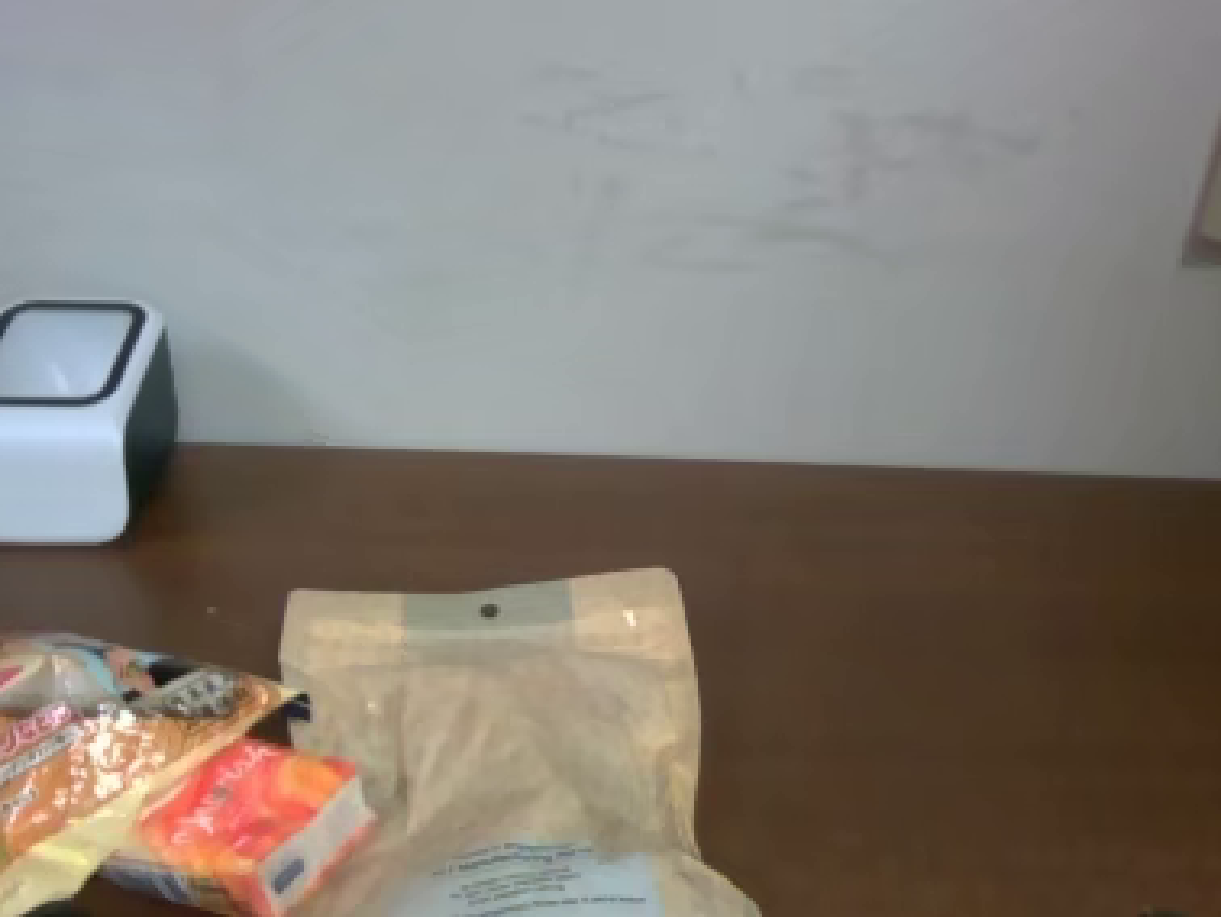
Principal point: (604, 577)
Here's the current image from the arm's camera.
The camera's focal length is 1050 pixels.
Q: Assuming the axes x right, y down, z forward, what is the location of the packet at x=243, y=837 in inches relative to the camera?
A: (-4.0, 2.9, 11.6)
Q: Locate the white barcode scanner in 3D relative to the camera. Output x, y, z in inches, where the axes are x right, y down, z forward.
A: (-10.1, -2.5, 19.0)
